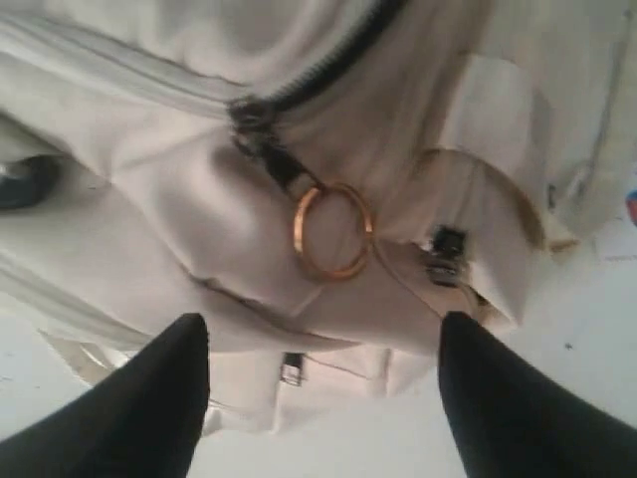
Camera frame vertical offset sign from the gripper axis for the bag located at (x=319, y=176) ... up
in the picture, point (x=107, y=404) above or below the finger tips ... below
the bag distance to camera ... 0.140 metres
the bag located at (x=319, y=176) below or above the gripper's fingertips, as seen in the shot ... above
